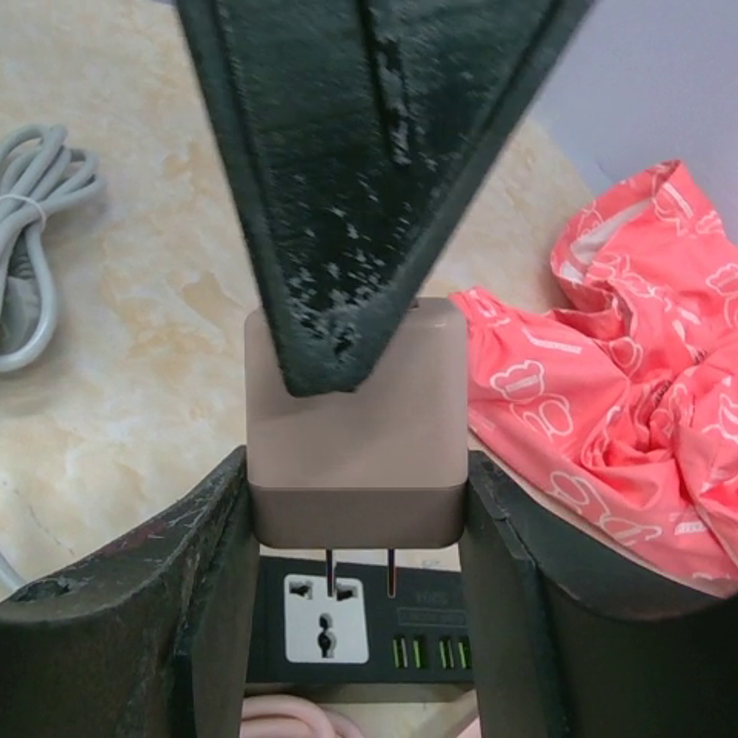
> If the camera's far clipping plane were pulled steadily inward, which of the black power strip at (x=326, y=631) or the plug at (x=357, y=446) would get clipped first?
the black power strip
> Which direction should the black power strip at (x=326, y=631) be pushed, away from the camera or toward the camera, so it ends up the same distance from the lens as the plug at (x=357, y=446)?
toward the camera
